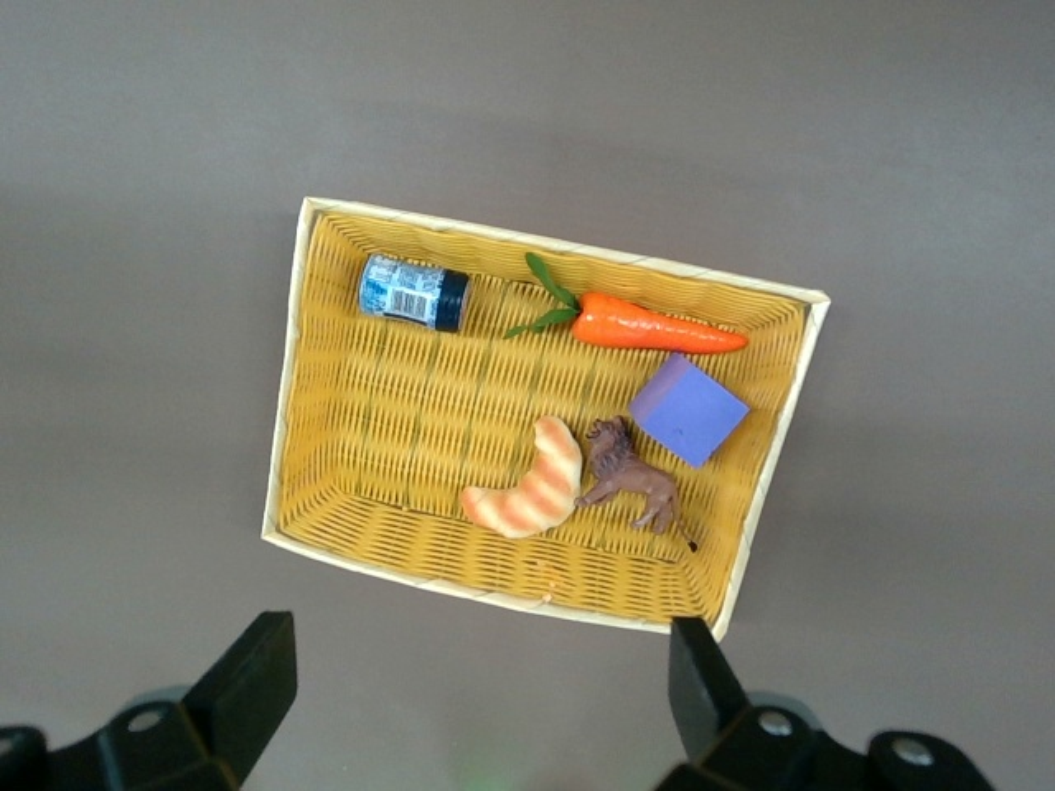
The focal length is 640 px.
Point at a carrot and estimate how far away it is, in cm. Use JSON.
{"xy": [614, 322], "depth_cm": 43.8}
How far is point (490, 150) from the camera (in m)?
0.459
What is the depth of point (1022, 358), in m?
0.478
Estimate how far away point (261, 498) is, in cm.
53.3
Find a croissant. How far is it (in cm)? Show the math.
Position in the image: (518, 511)
Edges: (489, 528), (577, 446)
Size in the image = √((577 − 489)² + (528 − 446)²) = 120 px
Physical size ≈ 8.8 cm
Depth = focal length × physical size ÷ size in the image = 640 × 8.8 ÷ 120 = 46.9 cm
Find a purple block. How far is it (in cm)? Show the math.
Position in the image: (683, 407)
Edges: (649, 381), (723, 440)
Size in the image = √((723 − 649)² + (440 − 381)²) = 95 px
Physical size ≈ 6.5 cm
Depth = focal length × physical size ÷ size in the image = 640 × 6.5 ÷ 95 = 43.8 cm
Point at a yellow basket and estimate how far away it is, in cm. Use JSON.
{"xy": [401, 412], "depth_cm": 49.1}
